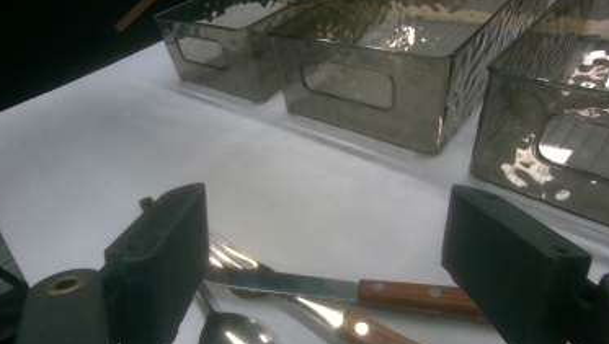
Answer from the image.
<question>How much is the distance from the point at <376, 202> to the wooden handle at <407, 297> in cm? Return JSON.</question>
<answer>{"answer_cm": 7.9}</answer>
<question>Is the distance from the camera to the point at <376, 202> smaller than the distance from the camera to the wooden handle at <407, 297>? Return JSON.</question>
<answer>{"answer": false}</answer>
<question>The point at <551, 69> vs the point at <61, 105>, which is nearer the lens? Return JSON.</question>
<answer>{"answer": "point at <551, 69>"}</answer>
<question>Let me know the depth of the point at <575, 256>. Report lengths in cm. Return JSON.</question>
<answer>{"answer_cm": 6.5}</answer>
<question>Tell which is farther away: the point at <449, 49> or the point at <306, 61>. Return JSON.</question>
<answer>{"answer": "point at <449, 49>"}</answer>
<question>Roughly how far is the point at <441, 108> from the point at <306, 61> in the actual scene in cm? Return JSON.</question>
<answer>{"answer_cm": 11.1}</answer>
